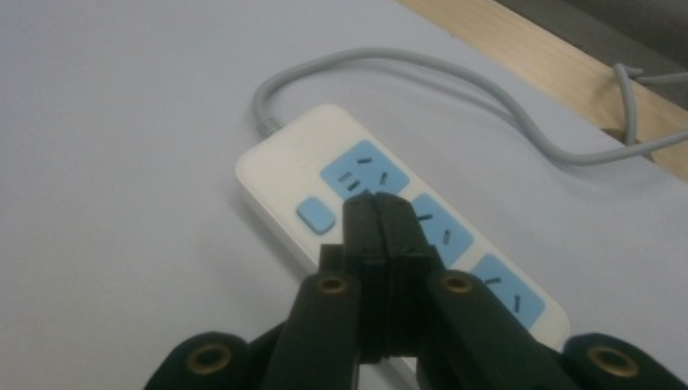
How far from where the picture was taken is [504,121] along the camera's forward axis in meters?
0.25

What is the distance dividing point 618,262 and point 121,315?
26.6 centimetres

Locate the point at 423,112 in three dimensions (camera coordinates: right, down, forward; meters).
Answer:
(0.053, -0.055, 0.249)

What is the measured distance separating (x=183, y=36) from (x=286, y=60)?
74 mm

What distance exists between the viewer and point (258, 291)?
185mm

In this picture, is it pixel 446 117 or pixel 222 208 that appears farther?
pixel 446 117

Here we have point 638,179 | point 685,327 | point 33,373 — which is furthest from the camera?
point 638,179

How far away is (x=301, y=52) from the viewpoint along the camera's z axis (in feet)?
0.86

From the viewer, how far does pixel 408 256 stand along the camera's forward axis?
0.270 ft

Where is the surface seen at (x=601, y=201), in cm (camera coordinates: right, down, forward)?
(15.9, 0.4, 23.1)

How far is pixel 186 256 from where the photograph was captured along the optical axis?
0.19 m

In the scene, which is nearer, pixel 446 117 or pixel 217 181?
pixel 217 181

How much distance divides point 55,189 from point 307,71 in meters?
0.16

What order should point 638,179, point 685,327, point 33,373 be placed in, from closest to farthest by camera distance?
point 33,373
point 685,327
point 638,179

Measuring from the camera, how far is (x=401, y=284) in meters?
0.08

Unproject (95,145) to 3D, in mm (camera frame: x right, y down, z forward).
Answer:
(-143, -29, 213)

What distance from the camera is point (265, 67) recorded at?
25.3cm

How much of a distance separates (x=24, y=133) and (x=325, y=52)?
19.1 centimetres

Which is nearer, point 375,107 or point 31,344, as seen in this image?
point 31,344

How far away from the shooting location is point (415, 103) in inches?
9.91

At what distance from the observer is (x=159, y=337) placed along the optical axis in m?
0.17

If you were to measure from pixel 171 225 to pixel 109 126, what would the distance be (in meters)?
0.08
